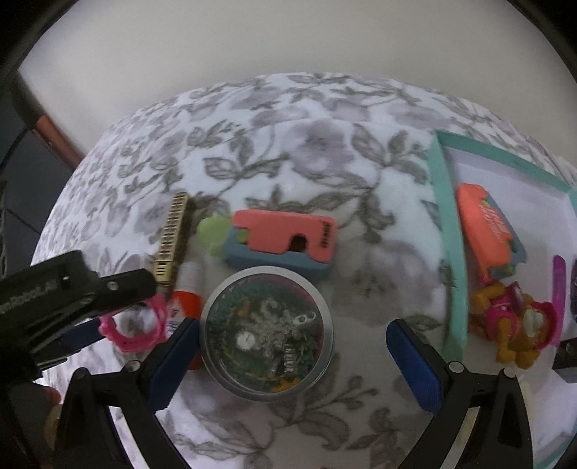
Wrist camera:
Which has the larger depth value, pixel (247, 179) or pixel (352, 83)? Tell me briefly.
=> Pixel (352, 83) sits farther back.
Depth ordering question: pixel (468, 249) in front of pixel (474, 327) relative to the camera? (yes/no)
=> No.
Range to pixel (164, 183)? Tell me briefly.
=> Pixel (164, 183) sits about 21.1 centimetres away.
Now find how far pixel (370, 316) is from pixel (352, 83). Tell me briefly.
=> Around 29.1 centimetres.
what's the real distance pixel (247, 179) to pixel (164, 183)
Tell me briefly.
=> Approximately 10.8 centimetres.
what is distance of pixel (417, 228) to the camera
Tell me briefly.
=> Roughly 13.9 centimetres from the viewpoint.
